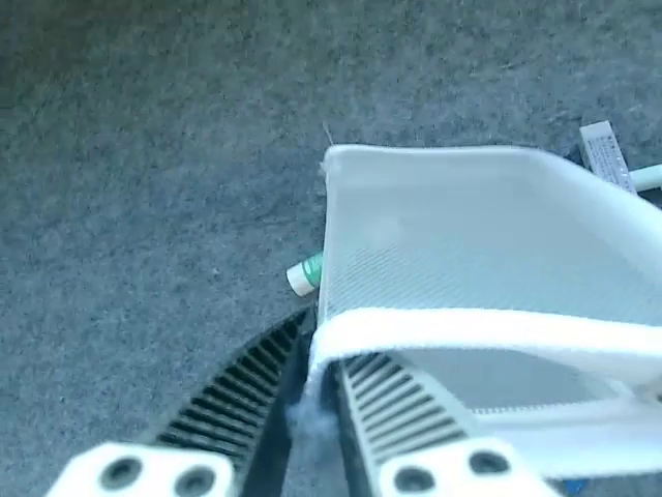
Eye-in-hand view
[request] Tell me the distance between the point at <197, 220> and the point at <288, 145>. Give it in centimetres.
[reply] 8.7 centimetres.
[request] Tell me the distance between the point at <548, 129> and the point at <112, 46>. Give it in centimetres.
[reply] 33.6 centimetres.
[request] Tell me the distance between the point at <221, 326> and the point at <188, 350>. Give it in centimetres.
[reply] 3.1 centimetres.
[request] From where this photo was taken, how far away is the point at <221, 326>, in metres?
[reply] 0.333 metres.
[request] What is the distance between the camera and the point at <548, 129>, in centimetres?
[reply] 28.9 centimetres.
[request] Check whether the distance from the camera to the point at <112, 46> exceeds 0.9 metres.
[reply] No.
